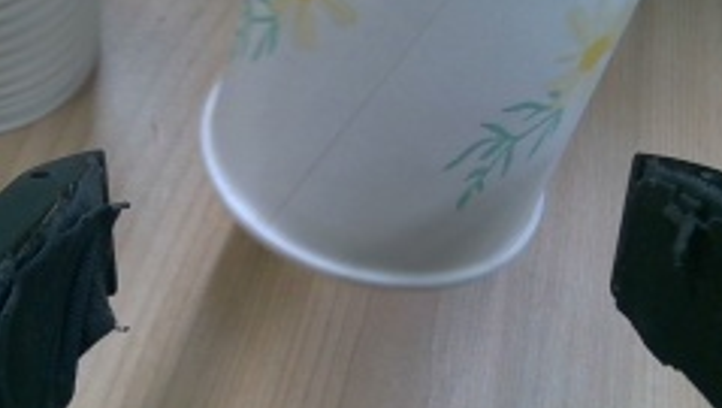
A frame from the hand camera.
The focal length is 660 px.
As the crow flies, the flower-printed cup at pixel column 445, row 46 to pixel column 86, row 7 is 11.4cm.
Measured from the camera, the farther of the flower-printed cup at pixel column 445, row 46 and pixel column 484, row 358 is pixel column 484, row 358.
From the look of it, pixel column 212, row 343 is 16.1cm from the camera.
The segment joining pixel column 212, row 343 and pixel column 484, row 358 has a length of 7.4cm.
Seen from the camera, of pixel column 149, row 68 and pixel column 83, row 234 the further one is pixel column 149, row 68.
From the viewpoint of this photo, pixel column 288, row 324 is 17.0cm away.
